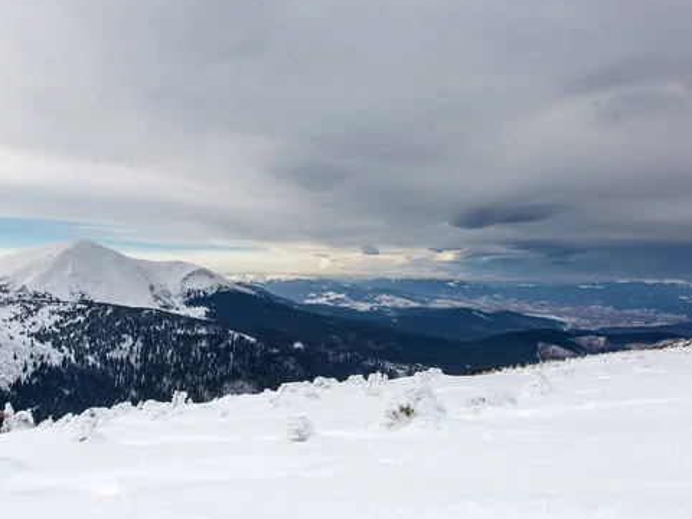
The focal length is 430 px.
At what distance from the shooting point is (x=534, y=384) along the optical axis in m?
29.2

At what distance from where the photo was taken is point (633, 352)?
51794 mm

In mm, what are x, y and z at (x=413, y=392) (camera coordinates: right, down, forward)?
(3706, 7330, 24178)

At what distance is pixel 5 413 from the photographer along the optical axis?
40.8 m

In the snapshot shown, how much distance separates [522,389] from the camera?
2996cm

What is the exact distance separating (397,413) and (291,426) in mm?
5460

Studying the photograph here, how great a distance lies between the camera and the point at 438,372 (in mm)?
43283

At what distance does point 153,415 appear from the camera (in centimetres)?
3310

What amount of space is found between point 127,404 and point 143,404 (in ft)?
5.18

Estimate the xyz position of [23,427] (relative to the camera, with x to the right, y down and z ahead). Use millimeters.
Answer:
(-28818, 14922, 38430)

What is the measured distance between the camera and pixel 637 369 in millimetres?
34032

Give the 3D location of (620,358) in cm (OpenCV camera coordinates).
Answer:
(2858, 1017, 4580)

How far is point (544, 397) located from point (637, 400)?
4.84 meters

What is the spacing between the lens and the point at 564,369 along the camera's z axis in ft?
121

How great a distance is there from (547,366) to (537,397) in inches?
811

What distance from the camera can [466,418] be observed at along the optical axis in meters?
23.4

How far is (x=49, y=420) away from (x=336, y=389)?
23582 mm

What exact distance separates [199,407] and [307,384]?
1099 cm
